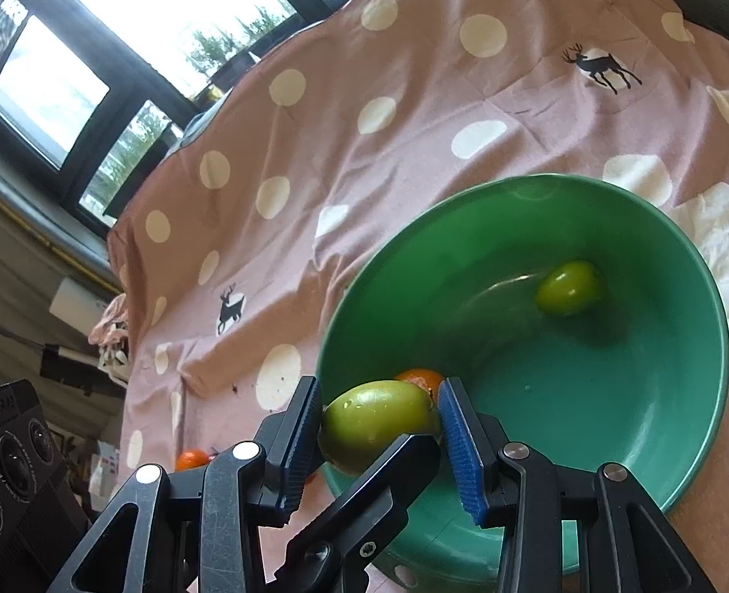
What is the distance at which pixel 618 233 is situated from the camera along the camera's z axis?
145 mm

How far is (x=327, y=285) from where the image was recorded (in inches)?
12.40

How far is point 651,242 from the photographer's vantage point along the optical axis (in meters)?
0.123

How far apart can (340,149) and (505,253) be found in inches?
12.99

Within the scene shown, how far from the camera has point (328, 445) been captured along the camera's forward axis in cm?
11.1

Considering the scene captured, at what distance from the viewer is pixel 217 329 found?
1.510 feet

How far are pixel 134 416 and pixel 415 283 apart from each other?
576 mm

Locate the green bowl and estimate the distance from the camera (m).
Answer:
(539, 181), 0.168 m

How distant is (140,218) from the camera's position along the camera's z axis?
611 millimetres

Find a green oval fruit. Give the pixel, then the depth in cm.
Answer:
(372,412), 10.7 cm

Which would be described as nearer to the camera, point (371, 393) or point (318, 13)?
point (371, 393)

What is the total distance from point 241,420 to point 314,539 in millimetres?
299

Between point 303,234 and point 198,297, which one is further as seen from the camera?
point 198,297

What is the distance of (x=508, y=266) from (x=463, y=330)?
5.5 cm

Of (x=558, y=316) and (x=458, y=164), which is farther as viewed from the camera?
(x=458, y=164)

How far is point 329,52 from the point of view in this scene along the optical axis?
18.09 inches

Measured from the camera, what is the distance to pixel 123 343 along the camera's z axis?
2.312ft

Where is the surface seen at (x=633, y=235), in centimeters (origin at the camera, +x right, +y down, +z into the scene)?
(13.7, -3.1, 13.5)

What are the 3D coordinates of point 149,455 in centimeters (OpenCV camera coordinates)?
(-33.4, 24.2, 41.3)
